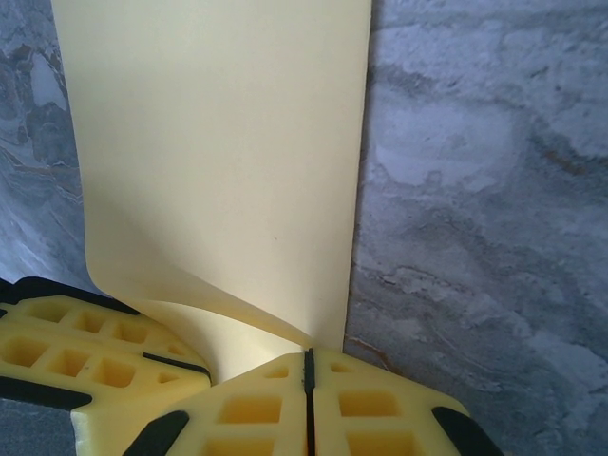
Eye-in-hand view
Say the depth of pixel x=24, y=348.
About 10.0 cm
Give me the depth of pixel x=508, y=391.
About 7.0 cm
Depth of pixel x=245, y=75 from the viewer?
About 8.0 cm
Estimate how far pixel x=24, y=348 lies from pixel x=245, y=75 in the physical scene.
About 9.4 cm
